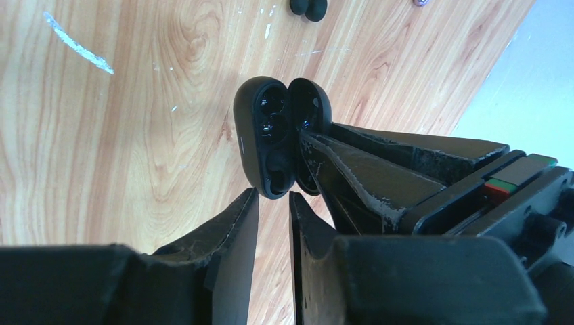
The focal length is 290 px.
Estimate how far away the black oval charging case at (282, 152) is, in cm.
15.8
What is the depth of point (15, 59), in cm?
12.2
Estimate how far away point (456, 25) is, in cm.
34.5
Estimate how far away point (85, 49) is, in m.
0.136
